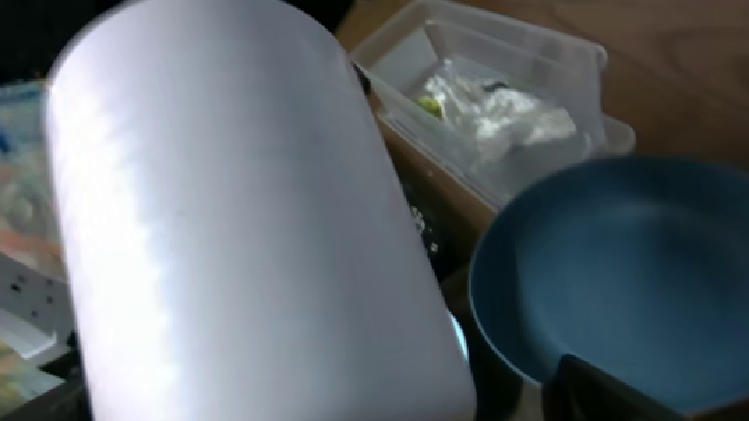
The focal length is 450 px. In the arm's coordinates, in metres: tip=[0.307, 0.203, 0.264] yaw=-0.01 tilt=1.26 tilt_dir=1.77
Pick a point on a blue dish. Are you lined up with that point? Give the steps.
Blue dish: at (625, 278)
Where the gripper would land if it went straight down: (331, 398)
Error right in the picture ~ 0.093 m
Error up in the picture ~ 0.174 m
Picture right, in the arm's axes = (cos(yaw), sin(yaw)) = (cos(-0.01), sin(-0.01)) = (1.000, -0.010)
Picture up, in the arm's axes = (-sin(yaw), cos(yaw)) = (0.010, 1.000)
Move = error right * picture right + error up * picture up = 0.093 * (1.000, -0.010) + 0.174 * (0.010, 1.000) = (0.095, 0.173) m
Target = tip + move = (0.307, 0.203) + (0.095, 0.173) = (0.402, 0.376) m
Length of the move = sqrt(0.095**2 + 0.173**2) = 0.197 m
Lined up (within 0.02 m)? 0.197 >= 0.02, so no
